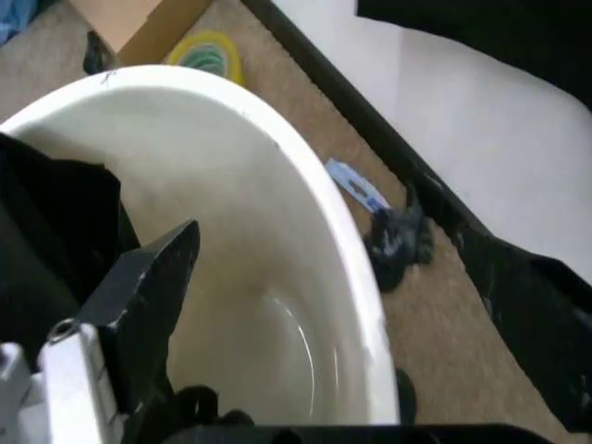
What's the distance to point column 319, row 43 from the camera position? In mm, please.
422 millimeters.
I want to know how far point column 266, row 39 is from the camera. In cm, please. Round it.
51 centimeters.
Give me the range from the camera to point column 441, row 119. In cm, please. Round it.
31 centimeters.
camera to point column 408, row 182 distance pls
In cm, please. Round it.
40 centimeters.
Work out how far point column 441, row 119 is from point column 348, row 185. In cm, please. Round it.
15 centimeters.
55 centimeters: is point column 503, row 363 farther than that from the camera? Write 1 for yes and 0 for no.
0
